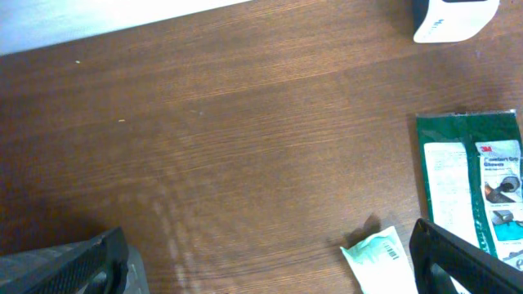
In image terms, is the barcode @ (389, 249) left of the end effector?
Nope
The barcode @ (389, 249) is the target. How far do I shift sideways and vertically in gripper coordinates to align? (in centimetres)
right 16.6; down 19.9
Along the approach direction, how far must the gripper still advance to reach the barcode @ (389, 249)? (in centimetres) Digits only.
18.0
